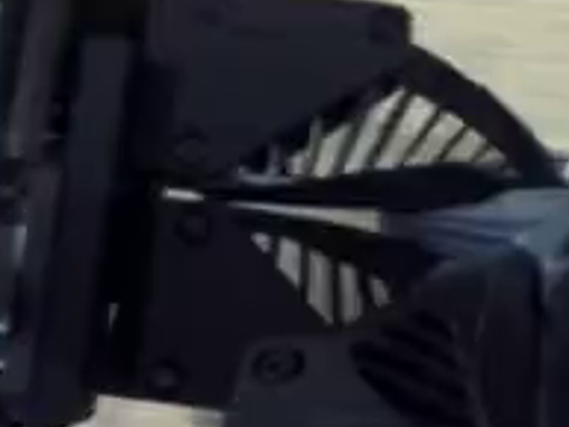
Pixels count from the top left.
**Pick the farther one: point column 75, row 145 or point column 449, row 322.**
point column 75, row 145

**How big is the depth gap between point column 240, row 231 and point column 313, row 360 (inches)?**
roughly 2.9 inches

**Point column 446, row 195 is further than point column 426, row 328 by how much (inches)?**
roughly 3.0 inches

**Under 20 inches from the camera, point column 204, row 343?**
yes

**How far apart, point to point, are point column 240, row 231 and point column 313, row 360 (inches)?**
roughly 3.0 inches

**How far would I have to move to get from point column 446, row 195 to point column 426, row 328 in a straight line (inches)?**
roughly 3.2 inches

